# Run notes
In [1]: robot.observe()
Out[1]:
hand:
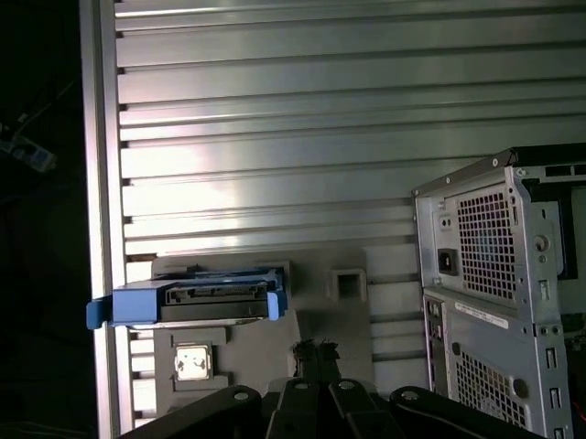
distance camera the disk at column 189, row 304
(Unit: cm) 21.9
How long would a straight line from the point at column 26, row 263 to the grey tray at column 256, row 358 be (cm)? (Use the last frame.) 115.6
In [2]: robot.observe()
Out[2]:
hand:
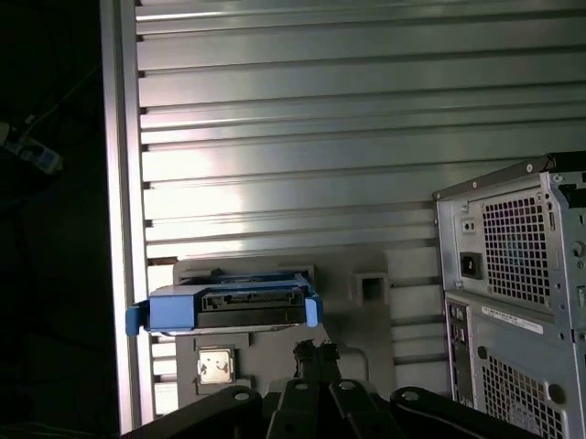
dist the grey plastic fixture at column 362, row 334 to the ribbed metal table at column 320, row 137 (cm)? 20.7
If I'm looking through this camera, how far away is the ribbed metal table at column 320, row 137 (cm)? 38.1
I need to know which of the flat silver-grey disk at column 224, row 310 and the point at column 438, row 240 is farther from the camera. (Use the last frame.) point at column 438, row 240
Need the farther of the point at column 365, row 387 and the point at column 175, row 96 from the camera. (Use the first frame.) point at column 175, row 96
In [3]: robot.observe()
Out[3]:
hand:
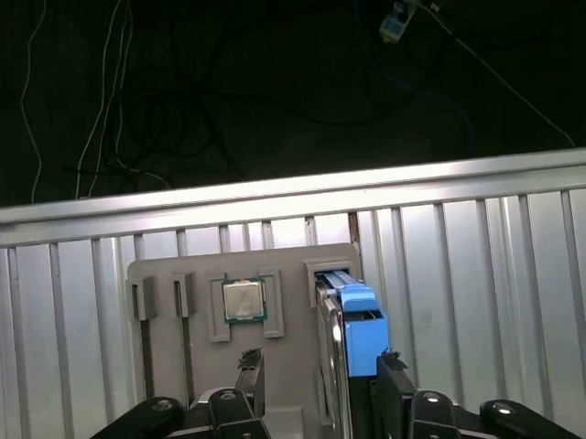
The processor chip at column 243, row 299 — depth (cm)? 31.2
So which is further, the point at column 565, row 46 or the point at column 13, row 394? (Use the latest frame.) point at column 565, row 46
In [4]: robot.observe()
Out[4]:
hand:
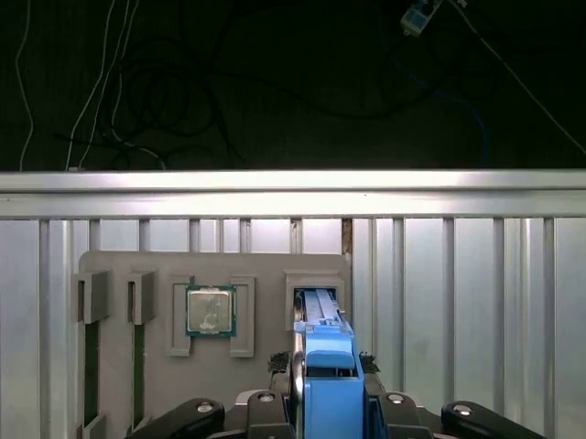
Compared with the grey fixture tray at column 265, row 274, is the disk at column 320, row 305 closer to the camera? Yep
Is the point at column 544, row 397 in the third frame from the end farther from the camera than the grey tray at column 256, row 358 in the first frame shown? Nope
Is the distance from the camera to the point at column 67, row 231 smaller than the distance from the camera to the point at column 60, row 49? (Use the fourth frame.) Yep
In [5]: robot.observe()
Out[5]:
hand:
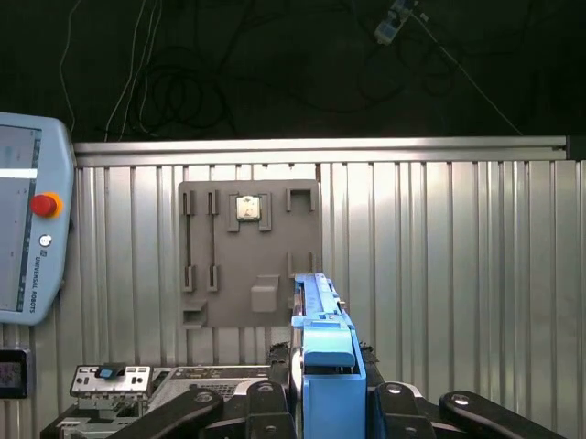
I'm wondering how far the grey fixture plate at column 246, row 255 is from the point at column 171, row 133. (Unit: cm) 102.6
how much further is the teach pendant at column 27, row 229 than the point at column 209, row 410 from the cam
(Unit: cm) 40.5
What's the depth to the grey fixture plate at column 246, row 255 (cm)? 53.6
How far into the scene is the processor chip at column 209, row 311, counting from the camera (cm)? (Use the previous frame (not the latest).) 26.3
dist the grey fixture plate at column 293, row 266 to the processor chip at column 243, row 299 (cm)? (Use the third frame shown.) 5.3
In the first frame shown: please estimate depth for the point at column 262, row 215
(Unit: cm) 37.6
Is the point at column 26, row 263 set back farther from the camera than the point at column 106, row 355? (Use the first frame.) Yep
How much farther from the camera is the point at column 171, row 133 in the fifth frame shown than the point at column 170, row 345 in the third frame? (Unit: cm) 107.4
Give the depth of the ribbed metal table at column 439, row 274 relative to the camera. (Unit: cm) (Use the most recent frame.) 54.8
